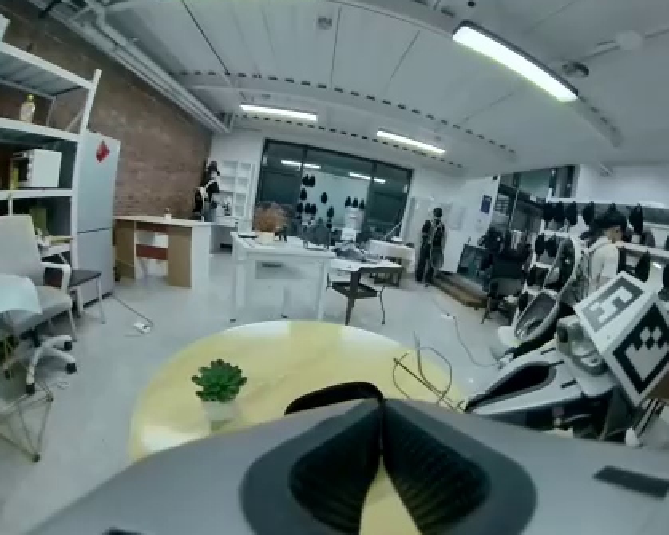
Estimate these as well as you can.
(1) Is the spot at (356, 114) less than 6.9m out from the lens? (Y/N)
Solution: Y.
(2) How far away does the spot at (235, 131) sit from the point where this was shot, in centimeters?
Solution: 459.1cm.
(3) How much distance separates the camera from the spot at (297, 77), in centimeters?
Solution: 293.7cm.
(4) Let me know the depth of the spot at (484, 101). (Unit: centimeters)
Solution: 230.7cm.
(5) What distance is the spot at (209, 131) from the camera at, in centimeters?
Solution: 455.7cm.
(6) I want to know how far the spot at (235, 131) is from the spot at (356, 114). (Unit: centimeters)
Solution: 253.7cm.
